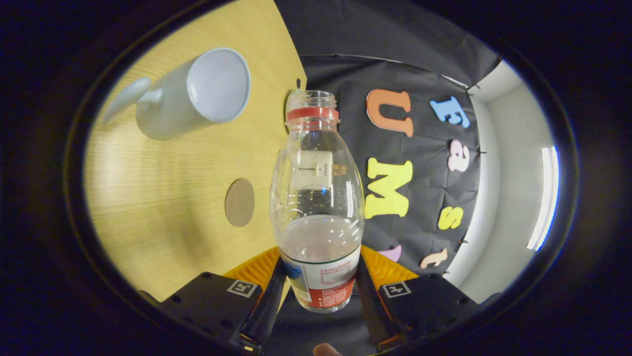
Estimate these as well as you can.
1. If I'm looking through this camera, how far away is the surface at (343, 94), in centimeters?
76.2
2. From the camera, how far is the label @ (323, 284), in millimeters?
93
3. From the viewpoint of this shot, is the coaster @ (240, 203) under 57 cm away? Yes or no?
yes
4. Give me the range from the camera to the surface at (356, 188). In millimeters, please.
98
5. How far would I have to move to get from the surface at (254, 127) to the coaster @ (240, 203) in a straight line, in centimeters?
19.1
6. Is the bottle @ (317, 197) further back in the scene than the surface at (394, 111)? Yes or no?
no
